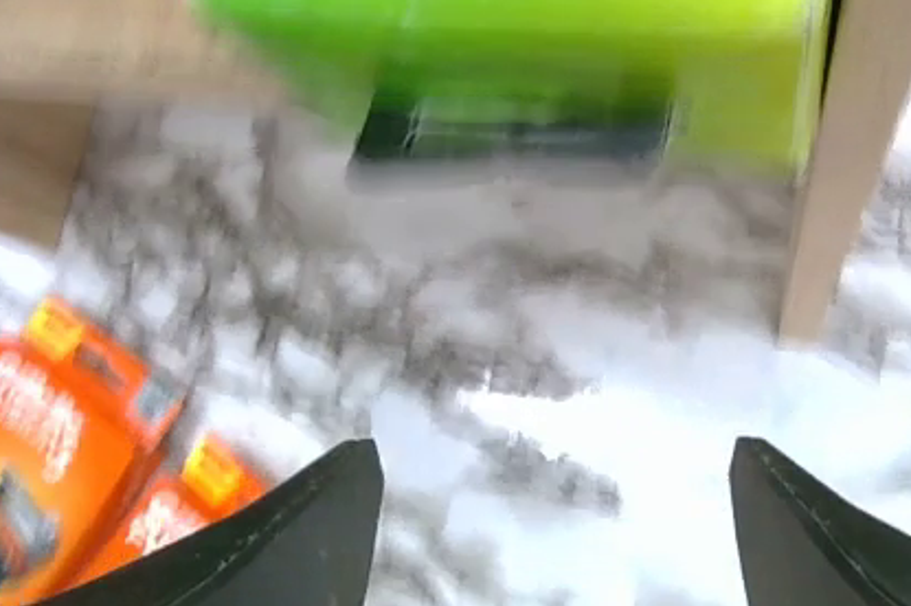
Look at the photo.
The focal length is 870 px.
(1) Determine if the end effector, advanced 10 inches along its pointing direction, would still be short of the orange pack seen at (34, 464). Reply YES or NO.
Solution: NO.
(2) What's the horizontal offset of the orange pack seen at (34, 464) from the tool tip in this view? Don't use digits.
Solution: Left ten inches.
